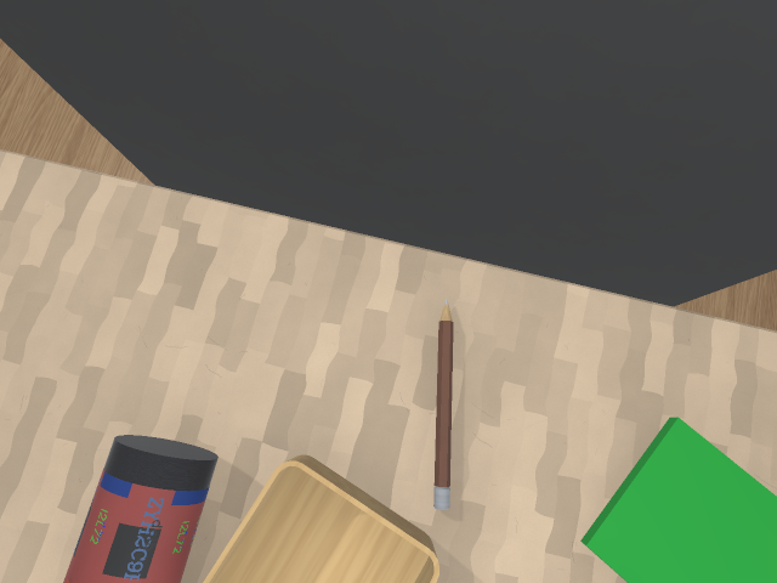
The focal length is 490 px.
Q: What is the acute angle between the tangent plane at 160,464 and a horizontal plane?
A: 20 deg
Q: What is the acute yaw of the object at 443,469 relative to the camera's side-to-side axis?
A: 87 deg
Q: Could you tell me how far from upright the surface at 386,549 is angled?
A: 90 deg
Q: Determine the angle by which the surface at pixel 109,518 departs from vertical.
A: 77 deg
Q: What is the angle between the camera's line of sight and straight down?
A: 13 deg
